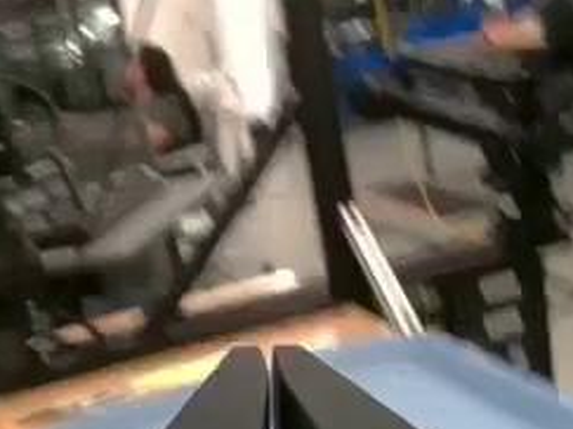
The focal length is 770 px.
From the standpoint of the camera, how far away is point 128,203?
4.378 ft

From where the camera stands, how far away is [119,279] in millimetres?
1016

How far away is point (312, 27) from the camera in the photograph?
805 millimetres

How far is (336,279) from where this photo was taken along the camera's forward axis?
855mm

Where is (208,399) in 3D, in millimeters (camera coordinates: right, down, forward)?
(-9, 21, 86)

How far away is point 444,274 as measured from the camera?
89.9 cm

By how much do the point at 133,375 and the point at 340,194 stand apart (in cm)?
29.2

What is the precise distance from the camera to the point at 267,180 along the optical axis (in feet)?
3.03

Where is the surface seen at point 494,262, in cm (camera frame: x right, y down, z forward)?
(23.5, 5.6, 91.6)

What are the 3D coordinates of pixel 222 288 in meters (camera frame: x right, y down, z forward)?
(-0.078, 0.089, 0.909)

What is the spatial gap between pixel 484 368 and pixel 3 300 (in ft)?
1.49

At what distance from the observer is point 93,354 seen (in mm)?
762

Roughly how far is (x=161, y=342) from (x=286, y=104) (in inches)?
11.10

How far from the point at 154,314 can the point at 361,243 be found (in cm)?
23.1

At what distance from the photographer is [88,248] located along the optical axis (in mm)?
1054

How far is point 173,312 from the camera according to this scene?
2.638 feet
